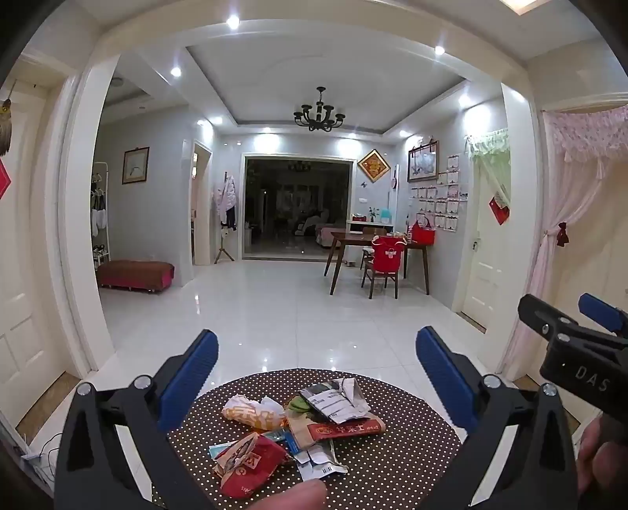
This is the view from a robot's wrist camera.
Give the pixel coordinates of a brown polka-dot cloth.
column 412, row 451

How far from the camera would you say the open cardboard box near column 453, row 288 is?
The camera can't see the open cardboard box from here.

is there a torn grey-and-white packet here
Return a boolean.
True

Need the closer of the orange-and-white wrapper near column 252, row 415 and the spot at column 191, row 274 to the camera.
The orange-and-white wrapper near column 252, row 415

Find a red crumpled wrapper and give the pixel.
column 251, row 467

